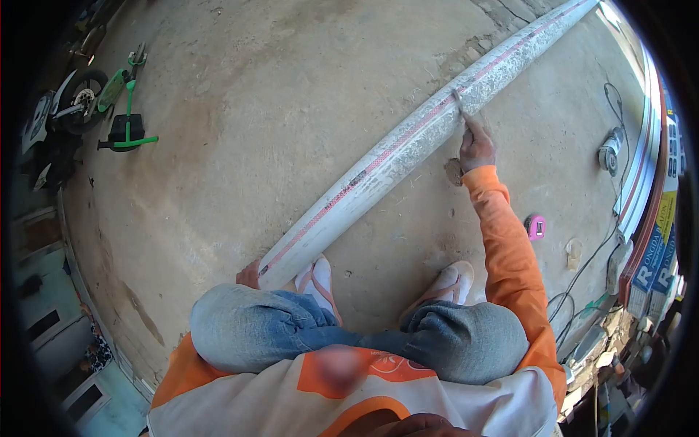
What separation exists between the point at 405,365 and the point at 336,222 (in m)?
0.30

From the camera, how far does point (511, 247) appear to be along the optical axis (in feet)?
0.92

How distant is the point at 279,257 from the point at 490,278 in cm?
41.9

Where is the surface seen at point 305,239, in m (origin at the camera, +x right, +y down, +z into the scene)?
(-0.097, 0.030, 0.451)

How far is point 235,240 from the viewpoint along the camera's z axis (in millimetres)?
595

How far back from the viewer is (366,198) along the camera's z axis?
0.42 metres

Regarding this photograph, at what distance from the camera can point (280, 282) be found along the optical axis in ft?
1.67

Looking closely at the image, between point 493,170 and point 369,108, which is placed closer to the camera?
point 493,170

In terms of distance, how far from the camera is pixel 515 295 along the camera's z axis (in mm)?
247

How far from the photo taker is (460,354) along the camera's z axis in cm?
16.2

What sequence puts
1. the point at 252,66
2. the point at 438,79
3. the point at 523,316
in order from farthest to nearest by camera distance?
the point at 252,66
the point at 438,79
the point at 523,316

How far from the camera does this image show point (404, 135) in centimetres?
38.4

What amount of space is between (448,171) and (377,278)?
1.015ft

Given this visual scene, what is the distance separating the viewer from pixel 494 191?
0.31 meters

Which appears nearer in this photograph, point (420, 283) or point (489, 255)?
point (489, 255)

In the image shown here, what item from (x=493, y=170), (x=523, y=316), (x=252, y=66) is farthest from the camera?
(x=252, y=66)

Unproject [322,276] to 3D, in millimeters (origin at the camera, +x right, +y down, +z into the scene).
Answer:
(-72, 124, 526)

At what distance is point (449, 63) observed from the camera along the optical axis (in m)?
0.41

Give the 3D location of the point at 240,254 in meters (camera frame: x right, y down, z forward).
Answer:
(-0.332, 0.088, 0.601)

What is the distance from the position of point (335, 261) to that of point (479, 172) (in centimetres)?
38.5

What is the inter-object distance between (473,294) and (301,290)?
1.503 feet

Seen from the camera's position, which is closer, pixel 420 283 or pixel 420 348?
pixel 420 348

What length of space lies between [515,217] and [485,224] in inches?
2.24
